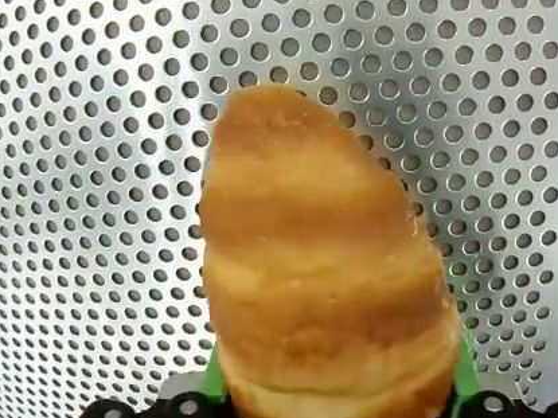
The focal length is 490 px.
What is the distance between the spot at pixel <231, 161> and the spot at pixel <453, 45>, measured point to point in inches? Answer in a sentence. Between the spot at pixel <231, 161> and the spot at pixel <453, 45>, the distance is 2.5 inches.
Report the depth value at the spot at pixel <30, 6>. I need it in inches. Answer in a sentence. The spot at pixel <30, 6> appears at a camera distance of 5.0 inches.
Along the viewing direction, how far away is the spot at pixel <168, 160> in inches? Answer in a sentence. The spot at pixel <168, 160> lies at roughly 5.5 inches from the camera.
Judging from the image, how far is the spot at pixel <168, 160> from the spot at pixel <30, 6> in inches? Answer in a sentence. Between the spot at pixel <168, 160> and the spot at pixel <30, 6>, the distance is 2.6 inches.
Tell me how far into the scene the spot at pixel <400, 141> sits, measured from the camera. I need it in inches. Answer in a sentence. In this image, the depth of the spot at pixel <400, 141> is roughly 5.0 inches.
